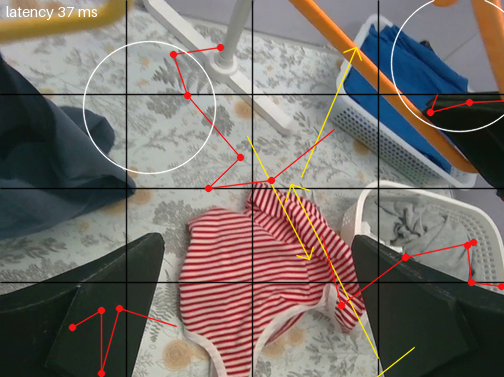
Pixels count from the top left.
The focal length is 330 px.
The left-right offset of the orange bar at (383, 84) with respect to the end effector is 93 mm right.
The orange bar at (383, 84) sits 244 mm from the camera.
